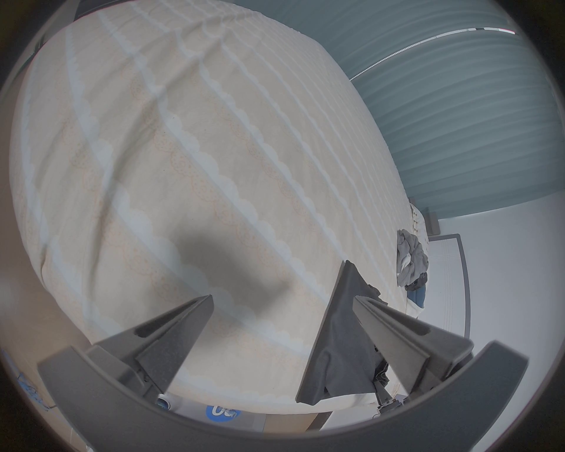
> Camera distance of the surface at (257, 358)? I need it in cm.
approx. 12.3 cm
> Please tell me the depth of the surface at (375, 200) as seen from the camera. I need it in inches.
approx. 15.9 in
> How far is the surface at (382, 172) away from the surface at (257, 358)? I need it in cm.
approx. 73.9 cm
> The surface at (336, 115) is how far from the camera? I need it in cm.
approx. 34.1 cm
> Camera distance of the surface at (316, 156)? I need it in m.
approx. 0.239 m
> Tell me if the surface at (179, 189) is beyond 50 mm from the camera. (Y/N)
Y
